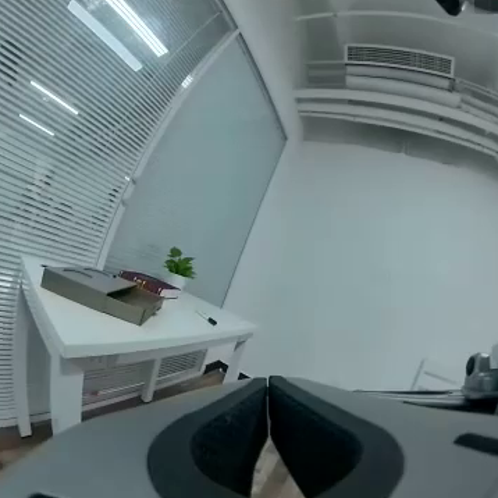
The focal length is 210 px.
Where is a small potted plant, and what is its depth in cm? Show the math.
Pixel: (181, 271)
Edges: (178, 247), (182, 289)
Span in pixels = sqrt((182 - 178)^2 + (289 - 247)^2) = 42 px
Actual span ≈ 20.2 cm
Distance from the camera = focal length * actual span / span in pixels = 210 * 20.2 / 42 = 101.0 cm
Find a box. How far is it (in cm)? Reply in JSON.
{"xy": [100, 291], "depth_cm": 39.9}
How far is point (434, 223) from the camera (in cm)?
155.3
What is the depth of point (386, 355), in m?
1.510
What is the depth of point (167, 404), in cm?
7.4
